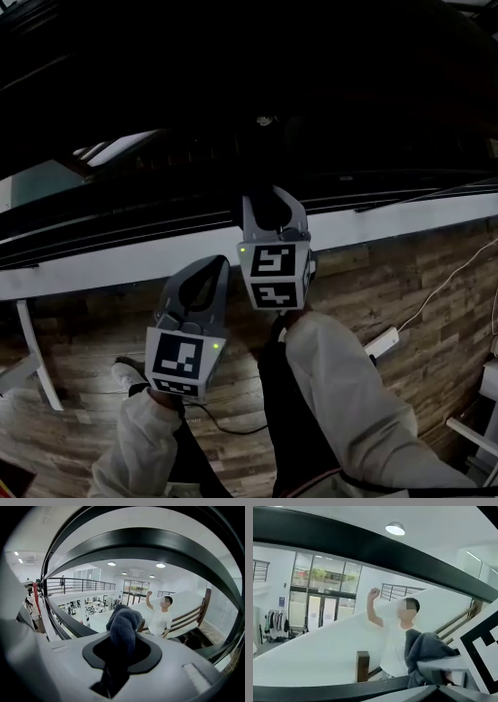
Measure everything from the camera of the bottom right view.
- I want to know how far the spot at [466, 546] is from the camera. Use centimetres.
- approx. 258.5 cm
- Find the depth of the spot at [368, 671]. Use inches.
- approx. 70.6 in
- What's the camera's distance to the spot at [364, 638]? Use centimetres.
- approx. 176.3 cm
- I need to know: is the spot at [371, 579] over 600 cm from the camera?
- yep
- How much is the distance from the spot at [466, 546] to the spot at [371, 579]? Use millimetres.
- approx. 5891 mm
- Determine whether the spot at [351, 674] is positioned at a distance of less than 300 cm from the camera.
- yep
